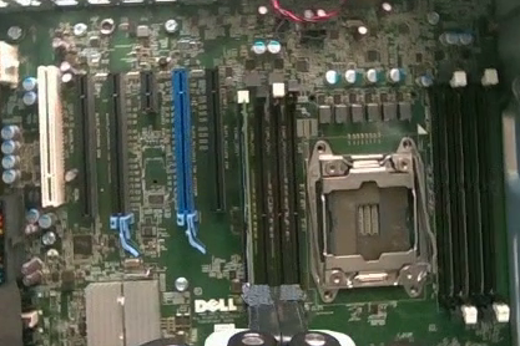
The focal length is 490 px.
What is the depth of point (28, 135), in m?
0.315
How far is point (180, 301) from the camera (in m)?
0.315
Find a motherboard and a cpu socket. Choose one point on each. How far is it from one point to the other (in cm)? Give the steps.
Motherboard: pixel (203, 156), depth ≈ 31.8 cm
Cpu socket: pixel (369, 224), depth ≈ 31.8 cm
Offset across the image ≈ 11.6 cm
Depth offset = 31.8 − 31.8 = 0.0 cm
Total distance = √(offset across the image² + depth offset²) = √(11.6² + 0.0²) = 11.6 cm
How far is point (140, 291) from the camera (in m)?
0.310
